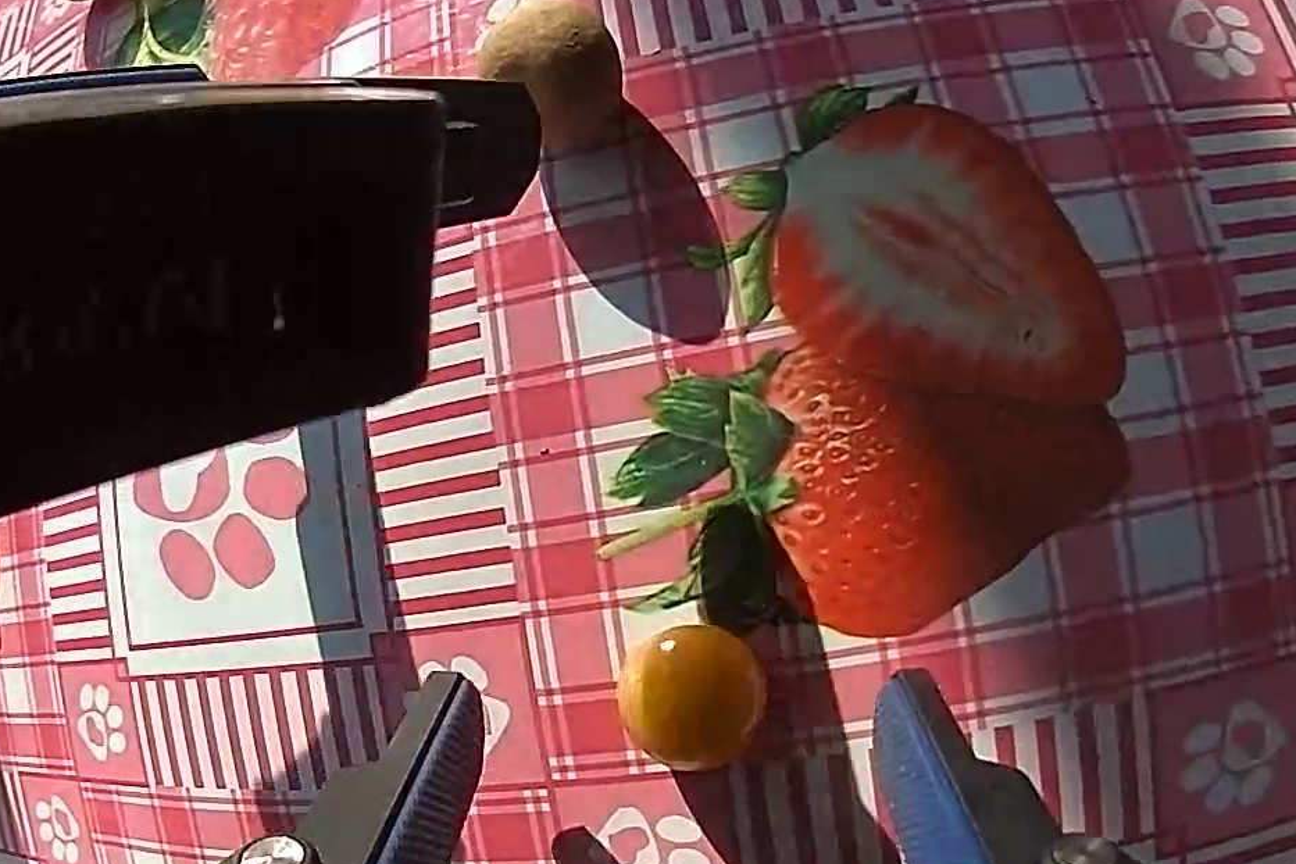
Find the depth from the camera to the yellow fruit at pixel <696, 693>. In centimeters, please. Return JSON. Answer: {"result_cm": 11.5}
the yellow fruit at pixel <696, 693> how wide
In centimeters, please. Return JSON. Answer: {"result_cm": 2.1}
